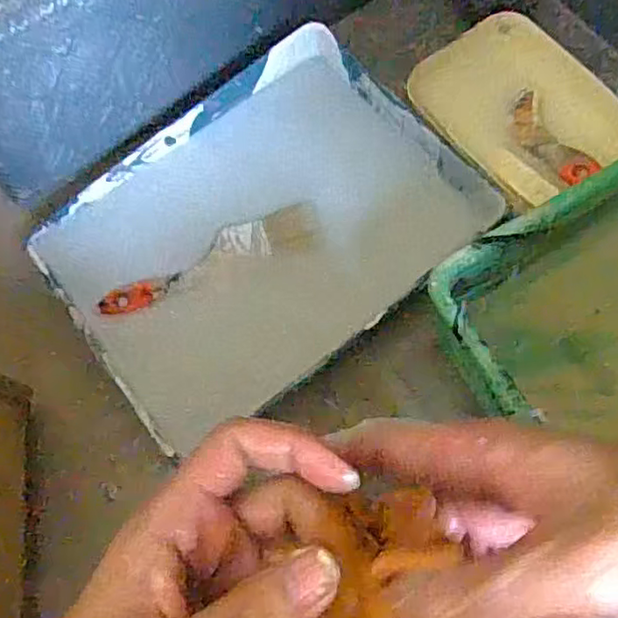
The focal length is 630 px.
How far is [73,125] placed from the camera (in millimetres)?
618

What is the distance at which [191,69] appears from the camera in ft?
2.17

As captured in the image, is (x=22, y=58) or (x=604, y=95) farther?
(x=604, y=95)

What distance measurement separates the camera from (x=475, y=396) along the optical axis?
0.45 meters

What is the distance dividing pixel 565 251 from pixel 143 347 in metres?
0.39

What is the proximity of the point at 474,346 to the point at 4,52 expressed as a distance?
0.44 m

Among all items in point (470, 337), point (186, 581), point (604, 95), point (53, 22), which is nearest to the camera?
point (186, 581)

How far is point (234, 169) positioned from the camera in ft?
2.06

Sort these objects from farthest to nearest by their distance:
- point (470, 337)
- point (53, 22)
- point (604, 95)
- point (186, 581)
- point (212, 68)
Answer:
point (212, 68) → point (604, 95) → point (53, 22) → point (470, 337) → point (186, 581)

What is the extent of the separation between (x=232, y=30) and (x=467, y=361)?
1.424 feet

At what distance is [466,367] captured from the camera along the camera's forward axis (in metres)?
0.45

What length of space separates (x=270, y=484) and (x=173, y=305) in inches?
14.06

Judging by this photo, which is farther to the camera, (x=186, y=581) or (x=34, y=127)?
(x=34, y=127)

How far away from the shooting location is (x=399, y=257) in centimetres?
58.9

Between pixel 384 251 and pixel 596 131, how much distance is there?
0.23 meters

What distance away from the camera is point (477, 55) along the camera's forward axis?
612 mm

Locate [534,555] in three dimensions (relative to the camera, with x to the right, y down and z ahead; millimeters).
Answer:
(66, 72, 186)

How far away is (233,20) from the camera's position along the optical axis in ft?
2.15

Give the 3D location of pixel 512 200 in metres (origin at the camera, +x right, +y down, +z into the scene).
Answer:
(0.175, -0.093, 0.546)

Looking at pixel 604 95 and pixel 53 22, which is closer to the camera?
pixel 53 22

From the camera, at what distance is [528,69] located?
2.004 feet

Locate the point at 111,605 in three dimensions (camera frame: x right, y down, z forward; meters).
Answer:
(-0.064, 0.096, 0.205)

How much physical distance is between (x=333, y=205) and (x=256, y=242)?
81mm
